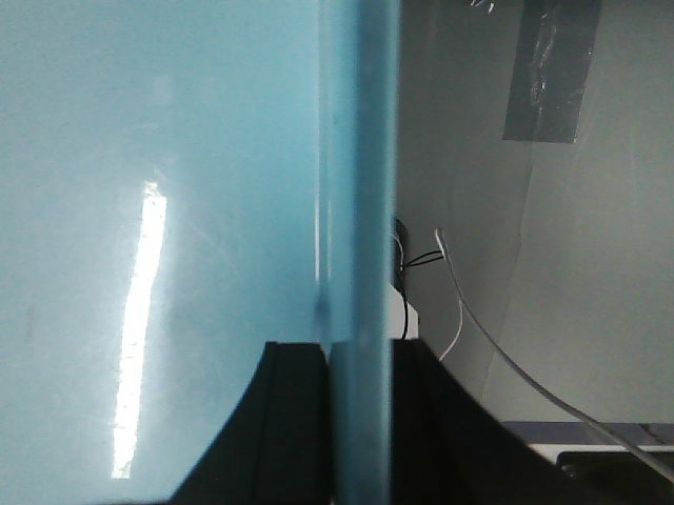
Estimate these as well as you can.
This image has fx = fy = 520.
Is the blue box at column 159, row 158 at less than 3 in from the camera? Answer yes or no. no
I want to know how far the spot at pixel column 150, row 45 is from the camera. 146 mm
